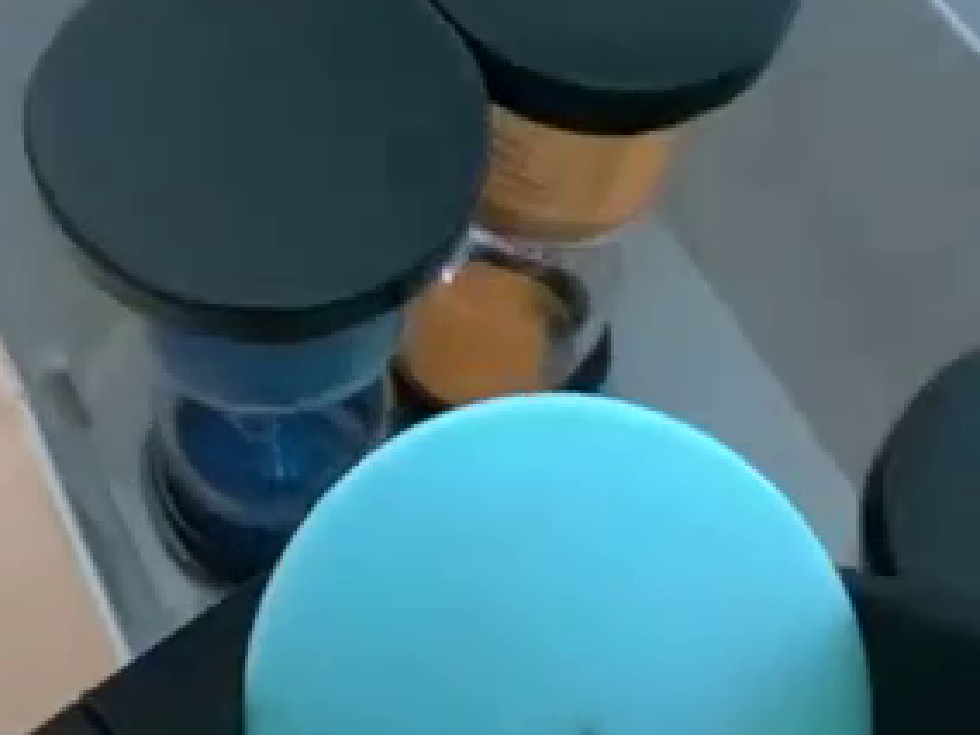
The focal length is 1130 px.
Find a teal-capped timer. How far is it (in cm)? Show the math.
Pixel: (560, 688)
Edge pixels: (246, 717), (867, 717)
Size in pixels = 867 - 246 = 621 px
Actual size ≈ 4.4 cm
Depth = focal length × actual size / size in pixels = 1130 × 4.4 / 621 = 8.0 cm
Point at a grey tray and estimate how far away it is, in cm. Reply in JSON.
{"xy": [892, 222], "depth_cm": 17.8}
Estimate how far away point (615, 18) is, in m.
0.124
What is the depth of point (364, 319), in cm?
11.2
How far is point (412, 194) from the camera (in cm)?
11.1
